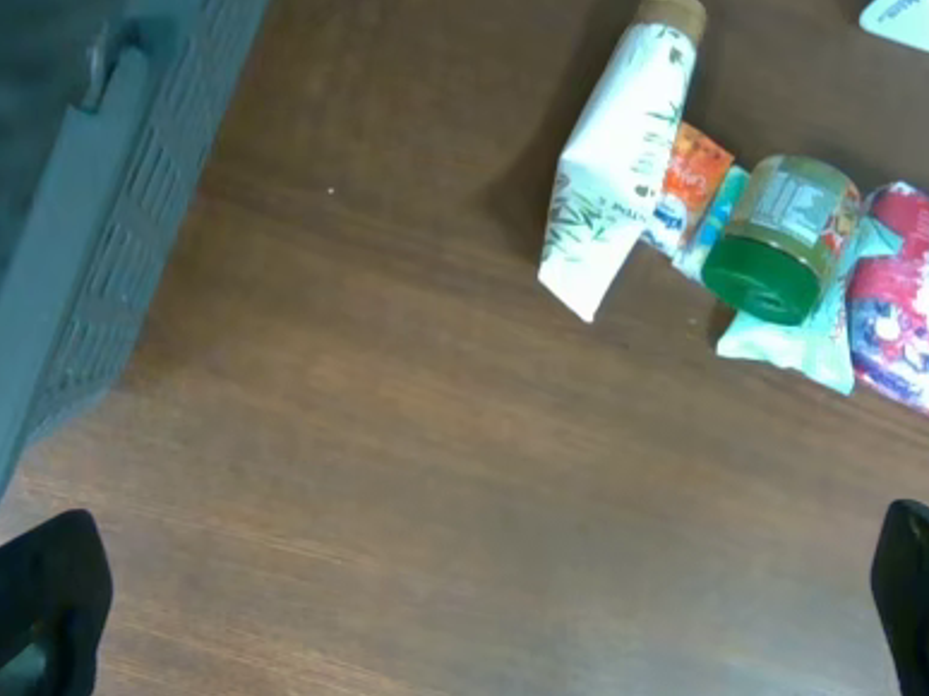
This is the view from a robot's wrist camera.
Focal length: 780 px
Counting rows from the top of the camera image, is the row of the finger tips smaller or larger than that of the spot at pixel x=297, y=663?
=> The row number is smaller for the finger tips.
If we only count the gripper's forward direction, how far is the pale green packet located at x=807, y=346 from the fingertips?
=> Looks like 34.2 cm.
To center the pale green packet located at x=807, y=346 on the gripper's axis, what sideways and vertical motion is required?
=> You'd move 19.1 cm to the right and 17.9 cm down.
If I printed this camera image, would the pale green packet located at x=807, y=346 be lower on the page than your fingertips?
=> No.
